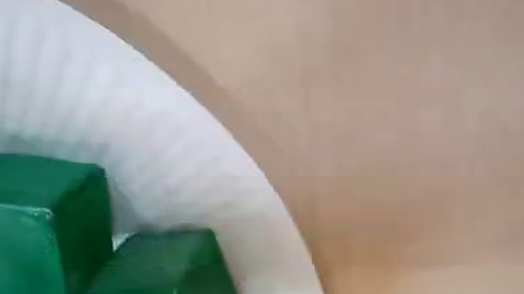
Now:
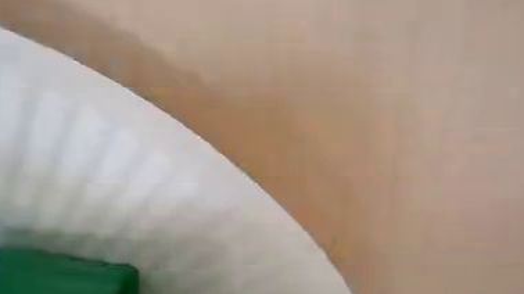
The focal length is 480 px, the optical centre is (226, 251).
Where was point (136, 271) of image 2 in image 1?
[102, 169]
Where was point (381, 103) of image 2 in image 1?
[283, 36]
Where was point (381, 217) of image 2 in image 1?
[299, 134]
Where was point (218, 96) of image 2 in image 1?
[157, 37]
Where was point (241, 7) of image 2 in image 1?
out of view
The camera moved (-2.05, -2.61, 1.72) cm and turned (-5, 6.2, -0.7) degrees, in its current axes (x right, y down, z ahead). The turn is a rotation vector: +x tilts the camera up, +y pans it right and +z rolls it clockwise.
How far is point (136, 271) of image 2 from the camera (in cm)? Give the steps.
In image 1: (102, 169)
Lens distortion: small
Without the rotation = (102, 169) rotated by (5, -6.2, 0.7) degrees = (43, 119)
Parallax in y = 119 - 271 = -152 px
Pixels from centre = 119 - 251 = -132 px
Depth = (focal length * move down - pixels from centre * move ahead) / parallax = (480 * (-2.61) - (-132) * 1.72) / (-152) = (-1252.8 - (-227.04)) / (-152) = -1025.76 / (-152) = 6.7 cm
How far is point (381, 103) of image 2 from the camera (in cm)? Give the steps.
In image 1: (283, 36)
Lens distortion: small
Without the rotation = (283, 36) rotated by (5, -6.2, 0.7) degrees = (235, -14)
Parallax in x = 235 - 381 = -146 px
Pixels from centre = 235 - 226 = 9 px
Depth = (focal length * move right - pixels from centre * move ahead) / parallax = (480 * (-2.05) - 9 * 1.72) / (-146) = (-984 - 15.48) / (-146) = -999.48 / (-146) = 6.8 cm
